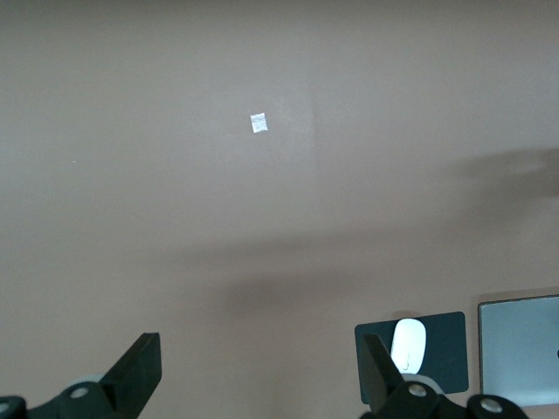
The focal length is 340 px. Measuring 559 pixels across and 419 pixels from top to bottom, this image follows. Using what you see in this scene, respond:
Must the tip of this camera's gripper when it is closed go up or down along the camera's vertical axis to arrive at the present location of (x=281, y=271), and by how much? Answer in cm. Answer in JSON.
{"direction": "down", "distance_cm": 4.3}

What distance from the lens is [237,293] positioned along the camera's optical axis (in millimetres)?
613

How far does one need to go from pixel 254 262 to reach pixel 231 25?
0.400 meters

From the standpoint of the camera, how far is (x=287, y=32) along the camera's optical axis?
1.816ft

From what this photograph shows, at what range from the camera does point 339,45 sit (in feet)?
1.832

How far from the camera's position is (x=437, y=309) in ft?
2.051

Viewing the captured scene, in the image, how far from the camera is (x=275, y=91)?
0.567 m

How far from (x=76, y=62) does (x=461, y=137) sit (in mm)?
662

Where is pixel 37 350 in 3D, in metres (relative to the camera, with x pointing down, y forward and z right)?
(0.253, 0.619, -0.451)

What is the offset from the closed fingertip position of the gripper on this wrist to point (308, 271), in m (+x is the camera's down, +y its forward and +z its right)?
(0.042, 0.446, 0.058)

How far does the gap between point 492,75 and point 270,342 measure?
61.0 centimetres

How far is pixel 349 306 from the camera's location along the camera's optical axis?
62.1 centimetres

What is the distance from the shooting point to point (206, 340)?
2.047ft

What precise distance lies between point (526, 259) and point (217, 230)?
564 millimetres

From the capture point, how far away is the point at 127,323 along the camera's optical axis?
2.020 feet

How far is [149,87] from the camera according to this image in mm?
562

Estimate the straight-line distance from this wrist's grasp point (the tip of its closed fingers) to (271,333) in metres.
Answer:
0.487

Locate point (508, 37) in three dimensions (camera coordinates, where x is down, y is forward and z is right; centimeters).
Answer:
(-29.4, 56.2, 37.9)

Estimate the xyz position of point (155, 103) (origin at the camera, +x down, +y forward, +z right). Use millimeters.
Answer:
(-185, 565, -214)

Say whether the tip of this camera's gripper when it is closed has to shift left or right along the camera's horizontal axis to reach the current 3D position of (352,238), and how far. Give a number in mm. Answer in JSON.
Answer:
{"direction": "right", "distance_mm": 135}

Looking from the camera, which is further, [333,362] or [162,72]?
[333,362]

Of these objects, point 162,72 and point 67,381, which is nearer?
point 162,72

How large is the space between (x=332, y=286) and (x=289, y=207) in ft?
0.542

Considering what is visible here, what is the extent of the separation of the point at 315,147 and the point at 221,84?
0.191 m

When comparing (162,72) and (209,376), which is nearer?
(162,72)
